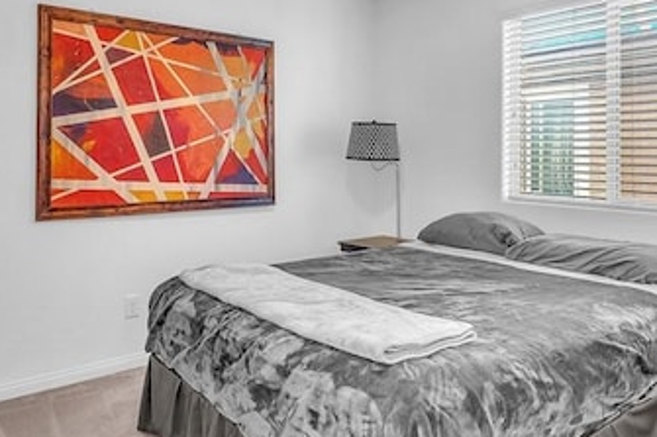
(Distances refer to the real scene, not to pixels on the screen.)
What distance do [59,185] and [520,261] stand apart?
2.57 m

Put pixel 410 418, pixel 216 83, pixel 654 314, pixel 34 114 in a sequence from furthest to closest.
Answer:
1. pixel 216 83
2. pixel 34 114
3. pixel 654 314
4. pixel 410 418

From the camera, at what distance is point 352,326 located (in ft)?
5.97

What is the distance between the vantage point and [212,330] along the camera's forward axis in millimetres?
2179

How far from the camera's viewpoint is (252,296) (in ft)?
7.27

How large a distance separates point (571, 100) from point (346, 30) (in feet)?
6.12

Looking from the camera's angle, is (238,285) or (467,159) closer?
(238,285)

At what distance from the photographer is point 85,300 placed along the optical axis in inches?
131

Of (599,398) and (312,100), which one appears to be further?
(312,100)

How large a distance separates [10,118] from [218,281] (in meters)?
1.56

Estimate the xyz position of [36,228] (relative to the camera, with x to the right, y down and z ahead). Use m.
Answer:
(-1.60, 0.04, 3.12)

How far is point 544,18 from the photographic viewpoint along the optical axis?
11.4 feet

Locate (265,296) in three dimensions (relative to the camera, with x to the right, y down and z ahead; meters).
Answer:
(-0.24, 0.29, 2.21)

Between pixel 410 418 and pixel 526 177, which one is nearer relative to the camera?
pixel 410 418

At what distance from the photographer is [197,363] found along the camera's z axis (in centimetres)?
223

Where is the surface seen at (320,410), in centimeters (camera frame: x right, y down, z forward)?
(-2, 54, 164)

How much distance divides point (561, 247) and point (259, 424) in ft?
6.06

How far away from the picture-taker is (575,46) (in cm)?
334

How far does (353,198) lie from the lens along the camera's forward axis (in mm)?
4561

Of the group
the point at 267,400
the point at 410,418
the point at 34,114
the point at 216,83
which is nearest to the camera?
the point at 410,418

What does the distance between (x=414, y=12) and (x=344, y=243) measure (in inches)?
73.3

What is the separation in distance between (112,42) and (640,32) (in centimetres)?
299

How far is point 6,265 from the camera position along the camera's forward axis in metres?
3.05
